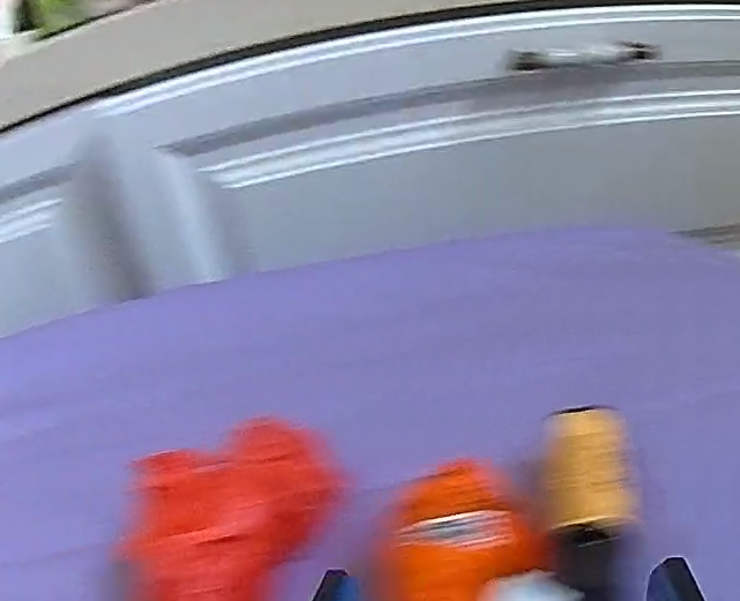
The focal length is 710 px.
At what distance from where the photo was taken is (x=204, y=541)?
0.602 ft

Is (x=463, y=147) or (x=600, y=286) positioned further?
(x=463, y=147)

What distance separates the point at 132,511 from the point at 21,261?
0.465 m

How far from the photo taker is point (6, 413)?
1.121 ft

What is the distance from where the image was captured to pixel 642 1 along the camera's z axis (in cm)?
53.1

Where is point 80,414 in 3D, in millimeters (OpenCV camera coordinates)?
(-144, 50, 324)

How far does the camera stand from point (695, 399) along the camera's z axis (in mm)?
243

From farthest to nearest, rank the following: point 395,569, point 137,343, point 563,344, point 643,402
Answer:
point 137,343 > point 563,344 > point 643,402 > point 395,569

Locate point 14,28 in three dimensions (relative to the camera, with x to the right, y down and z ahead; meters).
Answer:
(-0.434, -0.334, 0.728)

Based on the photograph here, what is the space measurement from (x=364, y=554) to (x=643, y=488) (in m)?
0.094

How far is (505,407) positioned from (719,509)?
9.3 cm

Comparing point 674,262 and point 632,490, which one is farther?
point 674,262

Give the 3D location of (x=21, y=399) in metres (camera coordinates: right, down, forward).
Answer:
(-0.191, 0.046, 0.349)

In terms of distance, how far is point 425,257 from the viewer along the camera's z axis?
15.06 inches

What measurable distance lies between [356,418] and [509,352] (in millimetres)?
71

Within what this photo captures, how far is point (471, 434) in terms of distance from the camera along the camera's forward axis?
0.835 ft

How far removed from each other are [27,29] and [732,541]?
880mm

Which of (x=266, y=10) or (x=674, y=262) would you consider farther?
(x=266, y=10)

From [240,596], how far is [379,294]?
0.660 feet

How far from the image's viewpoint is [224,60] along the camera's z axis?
551mm

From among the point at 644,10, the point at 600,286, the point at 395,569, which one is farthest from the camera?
the point at 644,10

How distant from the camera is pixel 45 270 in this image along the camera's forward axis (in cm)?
63.5

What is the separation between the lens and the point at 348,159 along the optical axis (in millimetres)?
564
